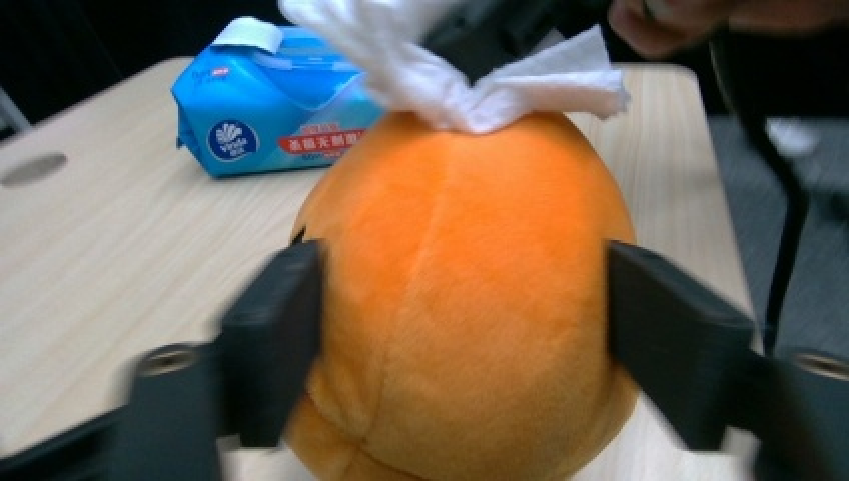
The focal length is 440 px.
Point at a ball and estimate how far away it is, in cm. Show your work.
Pixel: (471, 249)
Endpoints: (327, 296), (605, 296)
Size in pixels = 605 - 327 = 278 px
Real size ≈ 5.5 cm
Distance from the camera = focal length * real size / size in pixels = 440 * 5.5 / 278 = 8.7 cm
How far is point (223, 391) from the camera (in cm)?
6.5
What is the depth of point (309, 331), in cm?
8.0
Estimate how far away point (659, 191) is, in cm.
25.7
